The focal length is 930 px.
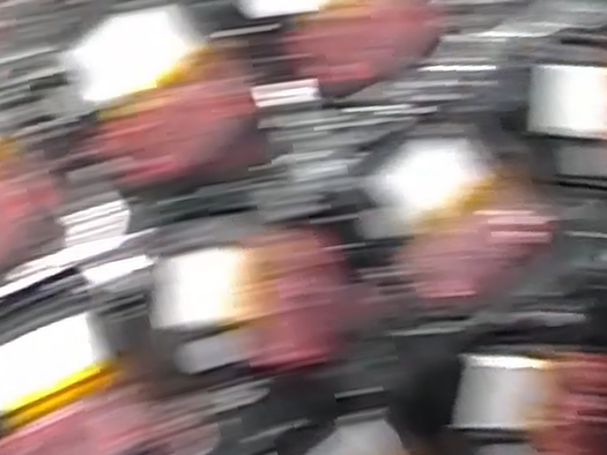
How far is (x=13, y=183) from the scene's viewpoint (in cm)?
20.1

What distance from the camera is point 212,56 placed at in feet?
0.68

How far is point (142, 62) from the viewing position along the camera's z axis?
20.3 cm

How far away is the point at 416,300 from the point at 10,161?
0.320 feet

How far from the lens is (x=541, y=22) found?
22.7 centimetres

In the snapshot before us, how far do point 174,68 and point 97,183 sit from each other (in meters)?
0.03

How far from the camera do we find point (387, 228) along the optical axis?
0.713ft

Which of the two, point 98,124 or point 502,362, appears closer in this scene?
point 98,124

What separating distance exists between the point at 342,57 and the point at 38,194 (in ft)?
0.25

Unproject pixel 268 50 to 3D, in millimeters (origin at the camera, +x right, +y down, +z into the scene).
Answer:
(-8, -40, 208)

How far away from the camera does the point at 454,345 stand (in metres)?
0.22

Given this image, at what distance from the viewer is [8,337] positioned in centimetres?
20.9

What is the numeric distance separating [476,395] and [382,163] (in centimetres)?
6.0

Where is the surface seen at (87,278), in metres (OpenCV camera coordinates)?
(-0.049, 0.012, 0.211)

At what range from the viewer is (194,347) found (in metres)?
0.21

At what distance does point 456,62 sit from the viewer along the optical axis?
220mm

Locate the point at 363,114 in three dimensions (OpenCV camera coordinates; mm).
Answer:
(14, -26, 215)

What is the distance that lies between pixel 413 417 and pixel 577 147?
0.07 m

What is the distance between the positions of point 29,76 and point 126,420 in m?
0.08
